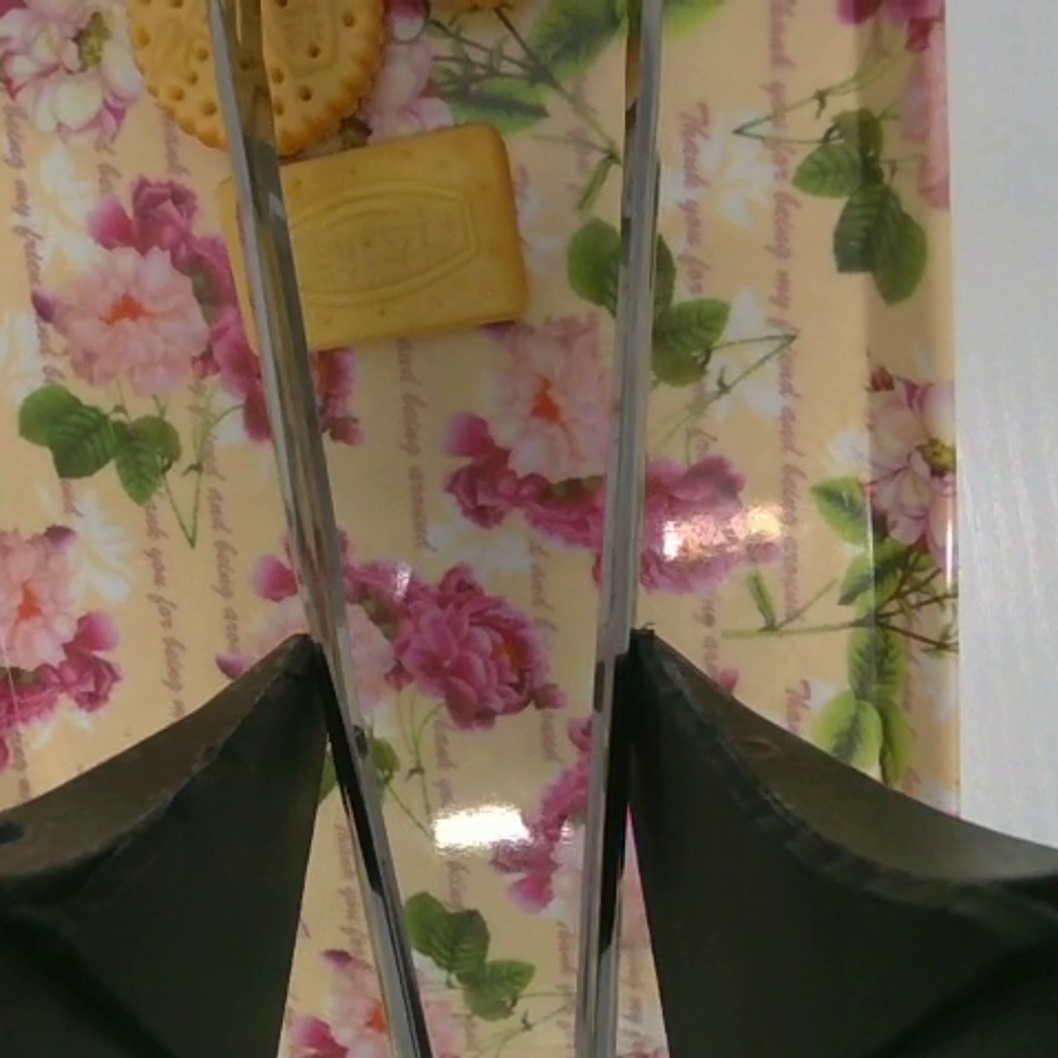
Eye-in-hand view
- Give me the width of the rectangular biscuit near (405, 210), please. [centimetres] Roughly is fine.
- 4 cm wide.
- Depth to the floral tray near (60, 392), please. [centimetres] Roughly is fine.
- Estimated at 20 cm.
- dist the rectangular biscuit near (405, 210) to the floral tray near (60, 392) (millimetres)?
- Estimated: 85 mm.
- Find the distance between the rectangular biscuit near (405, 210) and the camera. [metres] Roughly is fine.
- Depth: 0.18 m.
